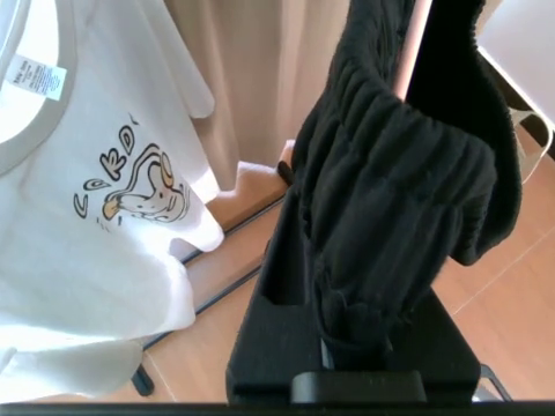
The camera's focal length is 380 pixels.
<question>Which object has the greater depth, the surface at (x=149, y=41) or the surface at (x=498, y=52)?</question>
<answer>surface at (x=498, y=52)</answer>
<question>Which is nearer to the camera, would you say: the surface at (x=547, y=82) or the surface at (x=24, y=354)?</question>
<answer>surface at (x=24, y=354)</answer>
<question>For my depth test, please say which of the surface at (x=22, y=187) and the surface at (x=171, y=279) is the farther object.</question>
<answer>surface at (x=171, y=279)</answer>
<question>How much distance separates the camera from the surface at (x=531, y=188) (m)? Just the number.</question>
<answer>1.420</answer>
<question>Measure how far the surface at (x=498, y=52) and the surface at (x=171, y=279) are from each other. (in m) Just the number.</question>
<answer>1.560</answer>
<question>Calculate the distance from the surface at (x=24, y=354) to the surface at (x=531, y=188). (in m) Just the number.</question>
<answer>1.646</answer>
